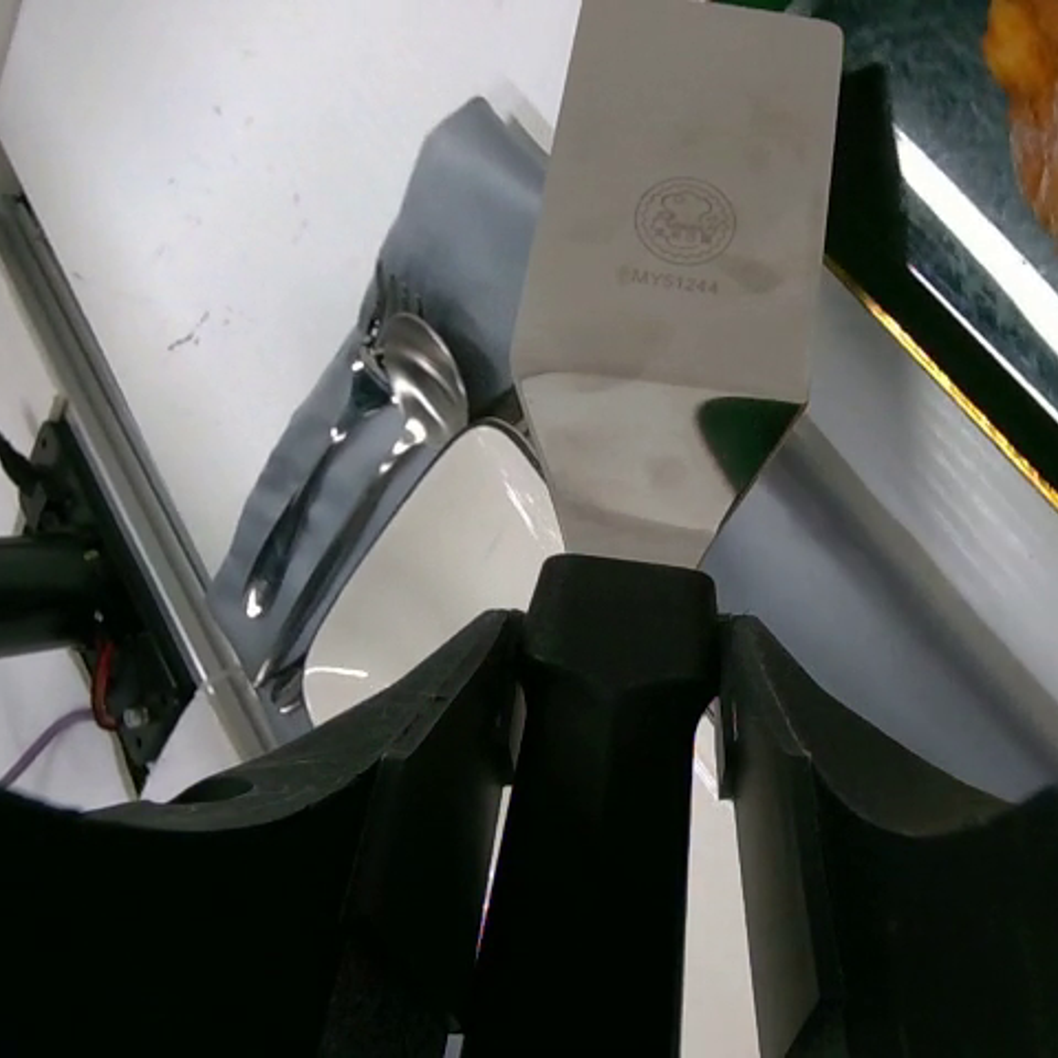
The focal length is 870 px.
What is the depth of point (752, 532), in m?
0.23
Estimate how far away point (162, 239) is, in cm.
42.4
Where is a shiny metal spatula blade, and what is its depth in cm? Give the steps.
Pixel: (662, 342)
Opposite edges: (530, 264), (814, 299)
Span in pixels = √((814 - 530)² + (299 - 264)²) = 286 px
Real span ≈ 5.6 cm
Distance = focal length · real span / span in pixels = 870 · 5.6 / 286 = 17.0 cm
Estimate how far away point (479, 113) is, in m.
0.28
